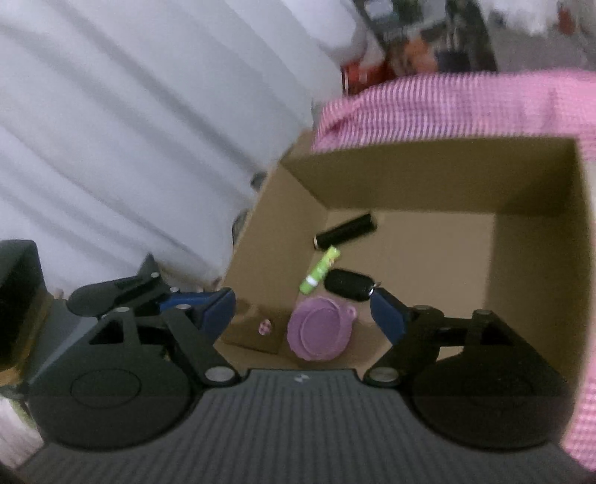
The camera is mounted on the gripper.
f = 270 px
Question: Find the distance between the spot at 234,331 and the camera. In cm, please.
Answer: It's about 28.0 cm away.

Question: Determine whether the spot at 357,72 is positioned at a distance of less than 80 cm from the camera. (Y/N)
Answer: N

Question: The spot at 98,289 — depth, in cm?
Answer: That's 18.3 cm.

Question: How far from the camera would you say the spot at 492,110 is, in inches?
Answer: The depth is 11.3 in.

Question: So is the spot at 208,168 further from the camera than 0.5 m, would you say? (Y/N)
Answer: Y

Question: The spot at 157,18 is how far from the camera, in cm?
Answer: Looks like 82.0 cm.

